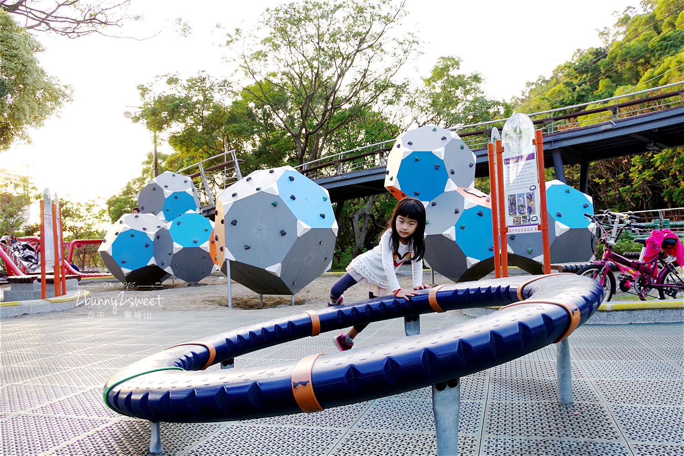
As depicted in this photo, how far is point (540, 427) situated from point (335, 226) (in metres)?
6.76

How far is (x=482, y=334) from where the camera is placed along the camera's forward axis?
1.55m

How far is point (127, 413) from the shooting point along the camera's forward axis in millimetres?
1803

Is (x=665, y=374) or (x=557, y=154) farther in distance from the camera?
(x=557, y=154)

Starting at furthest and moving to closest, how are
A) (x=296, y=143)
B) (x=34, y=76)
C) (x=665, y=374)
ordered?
(x=296, y=143) > (x=34, y=76) > (x=665, y=374)

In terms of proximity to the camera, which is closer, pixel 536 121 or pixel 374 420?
pixel 374 420

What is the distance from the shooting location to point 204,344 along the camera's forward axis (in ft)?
8.47

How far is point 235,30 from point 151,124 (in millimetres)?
6833

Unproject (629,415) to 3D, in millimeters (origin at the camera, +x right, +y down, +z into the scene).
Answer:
(1628, 1058, 2355)

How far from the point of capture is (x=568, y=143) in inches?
585

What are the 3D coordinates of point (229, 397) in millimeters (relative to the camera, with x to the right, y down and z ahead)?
(-421, 635, 1562)

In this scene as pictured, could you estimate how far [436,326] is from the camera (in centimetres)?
540

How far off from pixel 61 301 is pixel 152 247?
4119 mm

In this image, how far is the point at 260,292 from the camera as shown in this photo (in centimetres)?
873

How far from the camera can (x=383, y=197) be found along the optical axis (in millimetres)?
22250

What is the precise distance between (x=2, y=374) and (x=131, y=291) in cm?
952

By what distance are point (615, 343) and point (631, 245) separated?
11.8 m

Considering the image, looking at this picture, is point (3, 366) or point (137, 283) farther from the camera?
point (137, 283)

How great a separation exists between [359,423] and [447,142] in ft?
24.5

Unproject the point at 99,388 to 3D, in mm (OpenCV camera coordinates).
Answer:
(-1885, 1248, 3234)

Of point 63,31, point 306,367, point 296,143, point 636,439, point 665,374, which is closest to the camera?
point 306,367

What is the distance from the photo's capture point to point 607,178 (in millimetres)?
28969

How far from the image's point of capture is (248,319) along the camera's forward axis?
6.83 m
